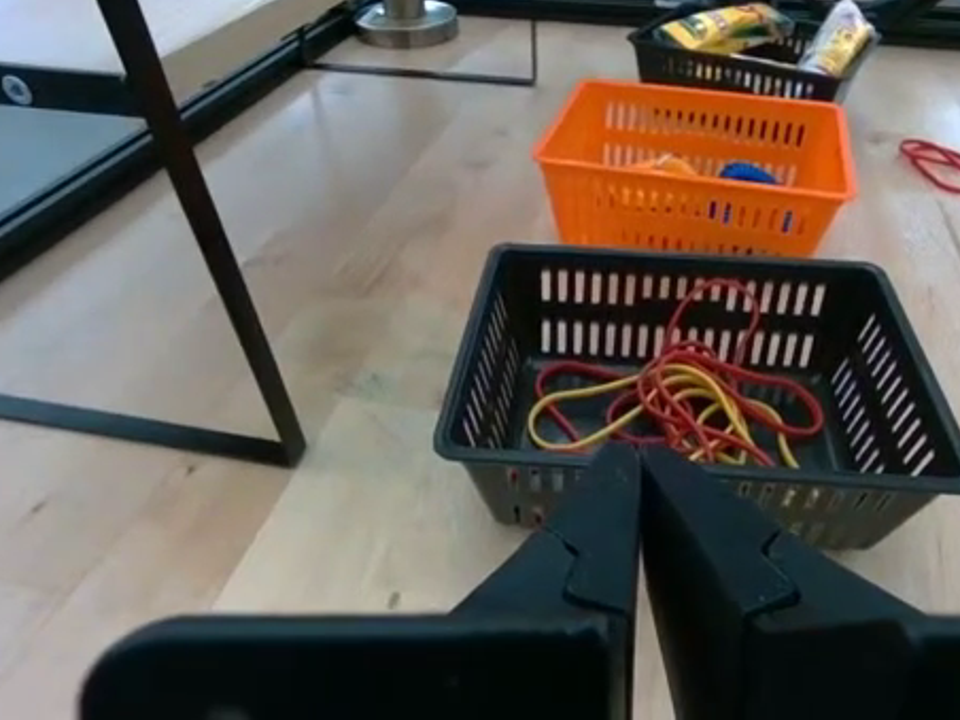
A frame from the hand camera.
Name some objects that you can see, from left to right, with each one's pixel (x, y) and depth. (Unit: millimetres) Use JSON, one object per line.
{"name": "orange plastic basket", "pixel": [623, 164], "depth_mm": 442}
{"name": "black plastic basket", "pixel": [657, 60], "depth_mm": 496}
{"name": "red cable", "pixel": [680, 427], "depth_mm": 271}
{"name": "yellow cable", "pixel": [682, 381], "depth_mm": 285}

